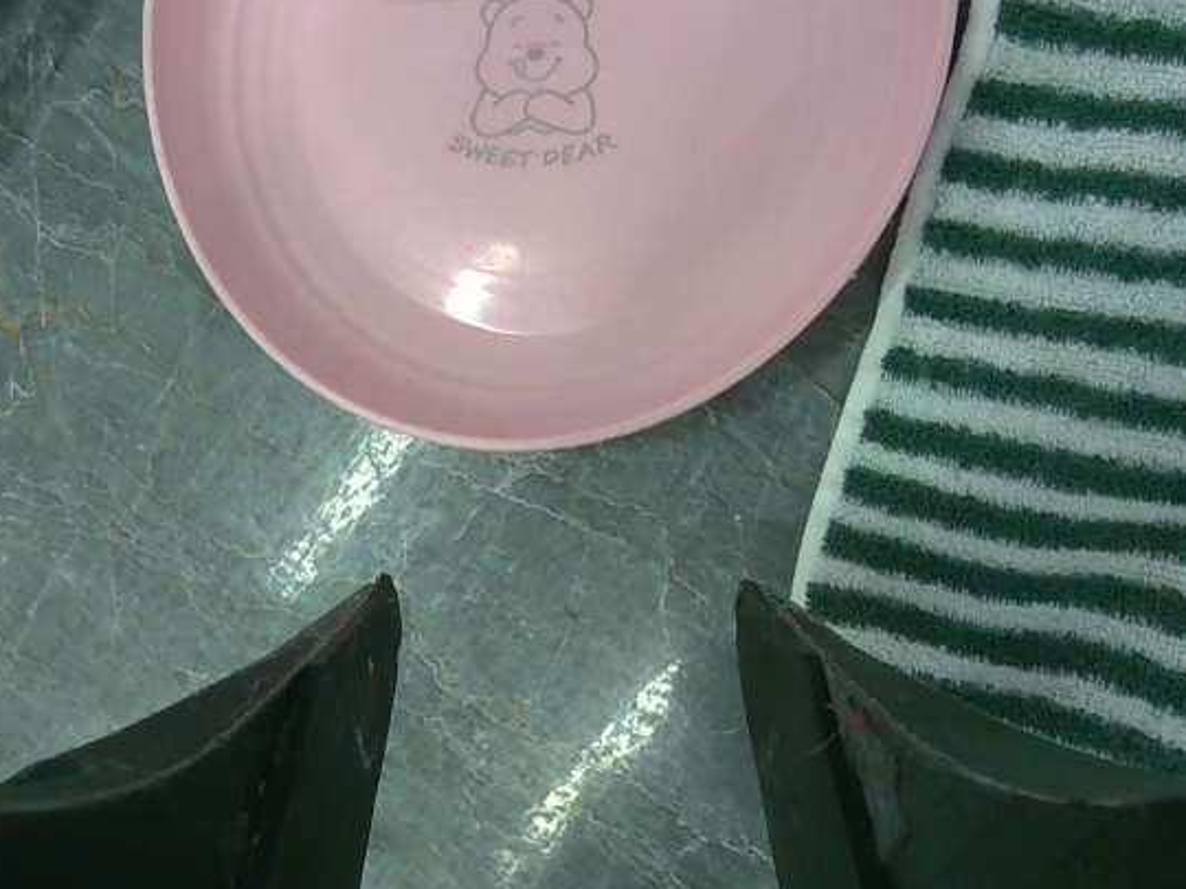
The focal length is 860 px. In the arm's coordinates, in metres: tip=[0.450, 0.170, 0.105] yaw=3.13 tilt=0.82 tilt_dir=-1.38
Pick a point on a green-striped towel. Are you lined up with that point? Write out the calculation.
Green-striped towel: at (1066, 400)
Spot straight below the gripper: (638, 542)
Gap right in the image: about 0.103 m
Gap up in the image: about 0.037 m
Image right, in the arm's axes = (cos(yaw), sin(yaw)) = (cos(3.13), sin(3.13)) = (-1.000, 0.012)
Image up, in the arm's axes = (-sin(yaw), cos(yaw)) = (-0.012, -1.000)
Move = gap right * image right + gap up * image up = 0.103 * (-1.000, 0.012) + 0.037 * (-0.012, -1.000) = (-0.103, -0.036) m
New position = tip + move = (0.450, 0.170) + (-0.103, -0.036) = (0.347, 0.134) m
Length of the move = sqrt((-0.103)^2 + (-0.036)^2) = 0.109 m
Lined up (within 0.02 m)? 0.109 >= 0.02, so no
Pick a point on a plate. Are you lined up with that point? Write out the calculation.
Plate: at (541, 205)
Spot straight below the gripper: (638, 542)
Gap right in the image: about -0.025 m
Gap up in the image: about 0.090 m
Image right, in the arm's axes = (cos(yaw), sin(yaw)) = (cos(3.13), sin(3.13)) = (-1.000, 0.012)
Image up, in the arm's axes = (-sin(yaw), cos(yaw)) = (-0.012, -1.000)
Move = gap right * image right + gap up * image up = -0.025 * (-1.000, 0.012) + 0.090 * (-0.012, -1.000) = (0.024, -0.090) m
New position = tip + move = (0.450, 0.170) + (0.024, -0.090) = (0.474, 0.080) m
Length of the move = sqrt(0.024^2 + (-0.090)^2) = 0.093 m
Lined up (within 0.02 m)? 0.093 >= 0.02, so no
